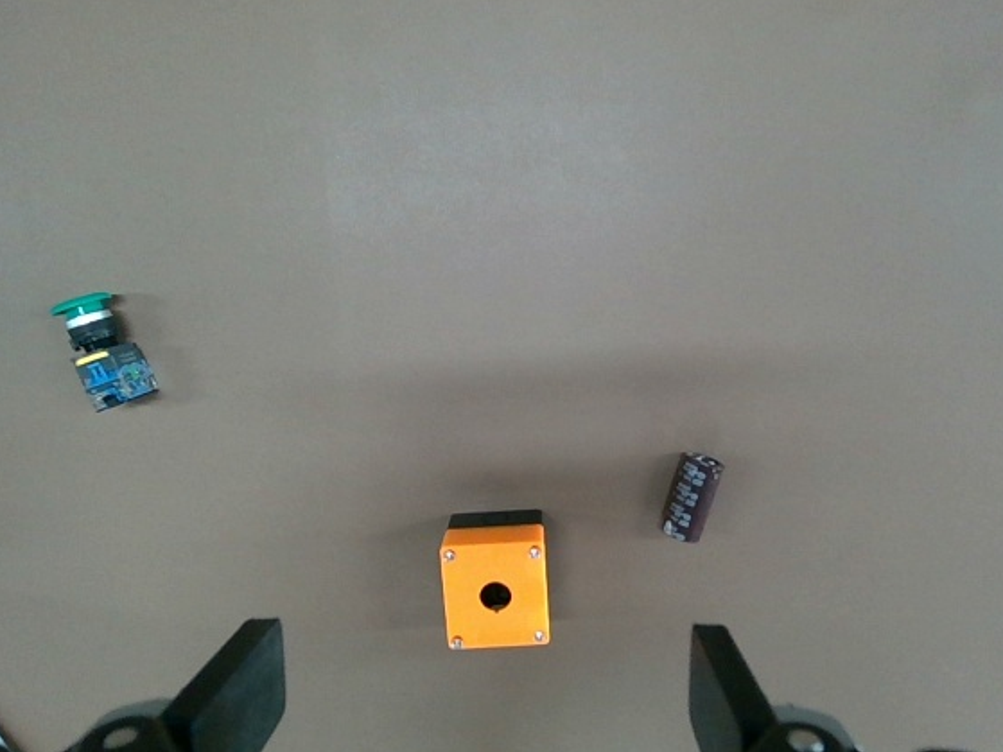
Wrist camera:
Edge to edge, the orange box at 492,555 spans 72 mm.
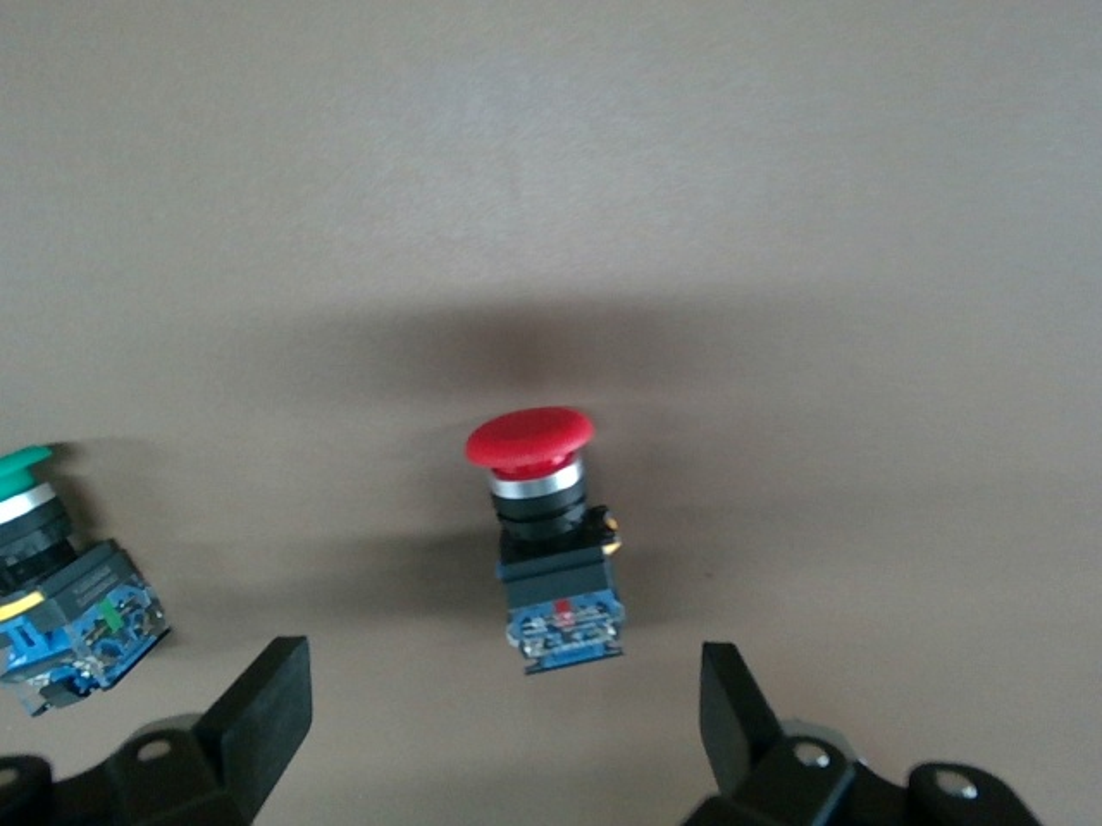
Edge to edge, the red button at 534,443 spans 35 mm.
